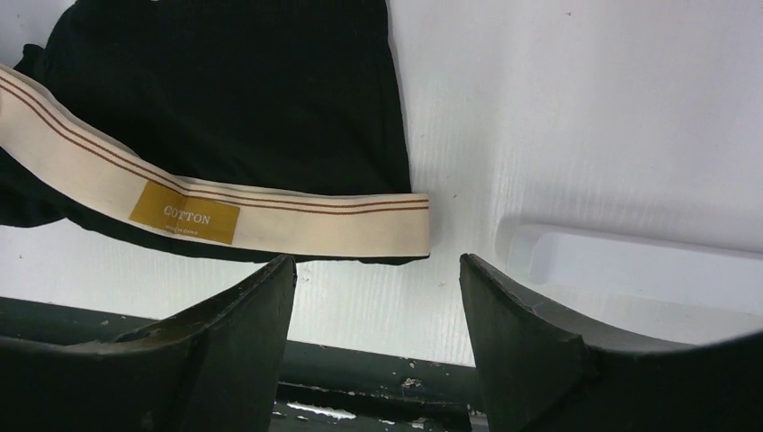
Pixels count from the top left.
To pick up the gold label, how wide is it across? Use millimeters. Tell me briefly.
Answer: That'd be about 22 mm.
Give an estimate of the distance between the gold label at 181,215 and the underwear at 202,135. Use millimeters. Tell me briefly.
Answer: About 51 mm.
